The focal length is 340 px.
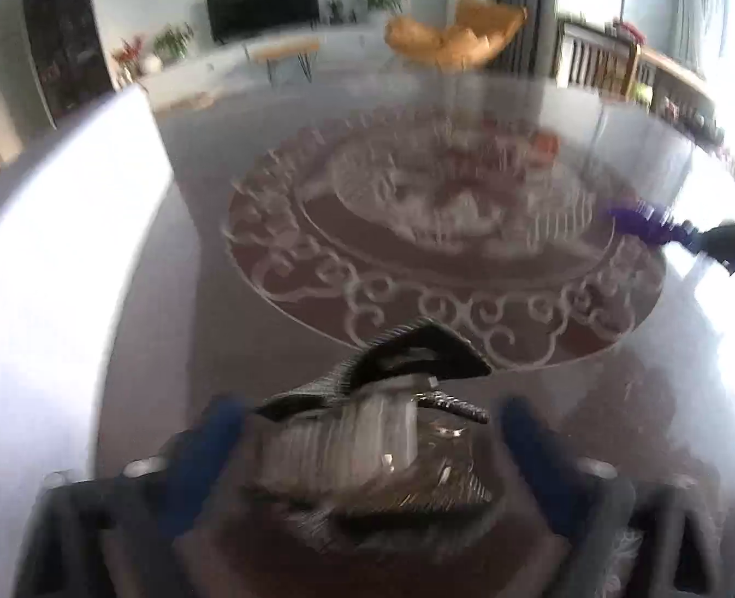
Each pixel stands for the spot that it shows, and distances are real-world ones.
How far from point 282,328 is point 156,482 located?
9.1 cm

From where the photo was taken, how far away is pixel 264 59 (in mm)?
2042

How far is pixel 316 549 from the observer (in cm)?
8.4

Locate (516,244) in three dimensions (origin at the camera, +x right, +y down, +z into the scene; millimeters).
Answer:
(84, -31, 174)

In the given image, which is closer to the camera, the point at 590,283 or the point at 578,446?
the point at 578,446

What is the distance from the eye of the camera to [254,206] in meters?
0.205

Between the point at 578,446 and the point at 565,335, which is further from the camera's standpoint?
the point at 565,335

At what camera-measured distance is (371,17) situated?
200.5 centimetres

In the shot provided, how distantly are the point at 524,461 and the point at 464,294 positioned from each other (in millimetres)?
85

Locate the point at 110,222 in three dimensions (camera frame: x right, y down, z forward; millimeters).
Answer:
(-169, -51, 170)

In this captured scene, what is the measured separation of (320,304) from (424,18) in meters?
3.046

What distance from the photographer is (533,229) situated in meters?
0.182

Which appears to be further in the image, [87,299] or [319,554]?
[87,299]

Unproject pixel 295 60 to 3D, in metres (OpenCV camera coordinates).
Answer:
(-0.559, -1.860, 2.100)

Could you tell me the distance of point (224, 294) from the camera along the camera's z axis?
15.8cm

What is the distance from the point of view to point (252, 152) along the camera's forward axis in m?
0.261

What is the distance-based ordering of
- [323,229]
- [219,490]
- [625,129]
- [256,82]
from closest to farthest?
[219,490] → [323,229] → [625,129] → [256,82]

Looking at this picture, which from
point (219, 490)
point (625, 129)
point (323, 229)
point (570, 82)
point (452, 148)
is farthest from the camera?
point (570, 82)

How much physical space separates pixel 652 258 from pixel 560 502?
19.4 centimetres

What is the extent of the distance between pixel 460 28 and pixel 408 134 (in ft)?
7.549

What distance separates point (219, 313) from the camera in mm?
151

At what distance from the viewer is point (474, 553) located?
8.3 centimetres

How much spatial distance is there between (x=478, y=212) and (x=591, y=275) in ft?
0.254
